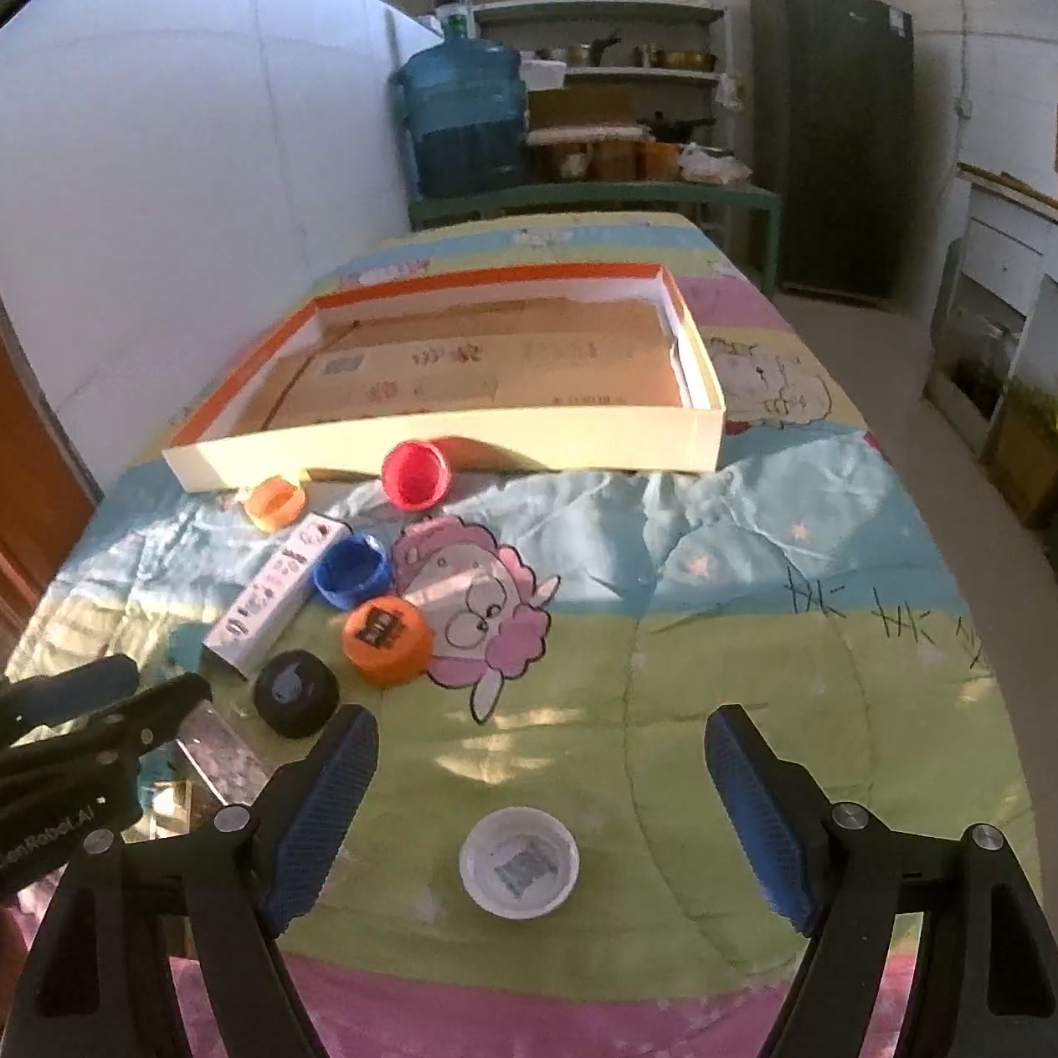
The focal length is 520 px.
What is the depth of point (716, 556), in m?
0.191
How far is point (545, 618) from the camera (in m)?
0.179
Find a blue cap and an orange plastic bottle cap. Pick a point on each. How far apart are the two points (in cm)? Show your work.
Blue cap: at (352, 572), depth ≈ 19.7 cm
Orange plastic bottle cap: at (385, 636), depth ≈ 16.5 cm
Gap in the image plane ≈ 3.2 cm
Depth gap = 19.7 − 16.5 = 3.2 cm
Straight-line distance = √(gap in the image plane² + depth gap²) = √(3.2² + 3.2²) = 4.5 cm
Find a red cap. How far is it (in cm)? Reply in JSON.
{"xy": [418, 478], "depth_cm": 22.3}
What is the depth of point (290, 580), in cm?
18.7
